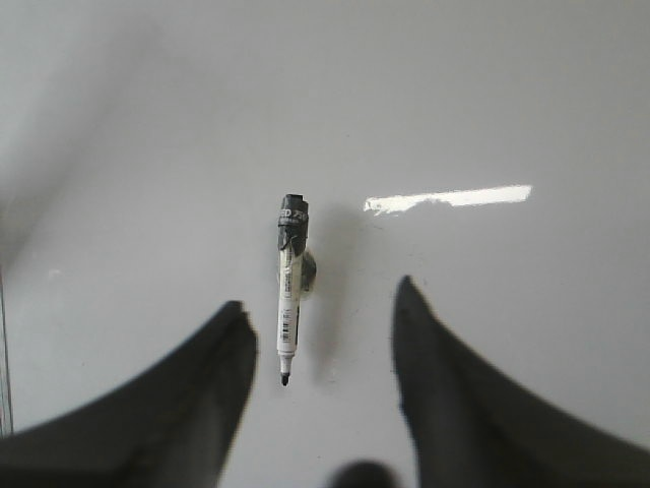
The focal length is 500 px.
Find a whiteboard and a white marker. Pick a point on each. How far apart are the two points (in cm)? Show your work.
Whiteboard: at (486, 90), depth ≈ 38.0 cm
White marker: at (289, 304), depth ≈ 35.7 cm
Gap across the image ≈ 21.7 cm
Depth gap = 38.0 - 35.7 = 2.3 cm
Total distance = sqrt(gap across the image^2 + depth gap^2) = sqrt(21.7^2 + 2.3^2) = 21.8 cm
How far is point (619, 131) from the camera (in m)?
0.379
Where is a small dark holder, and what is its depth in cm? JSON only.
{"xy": [308, 269], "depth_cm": 36.8}
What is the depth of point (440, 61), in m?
0.381
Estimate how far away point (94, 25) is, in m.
0.386
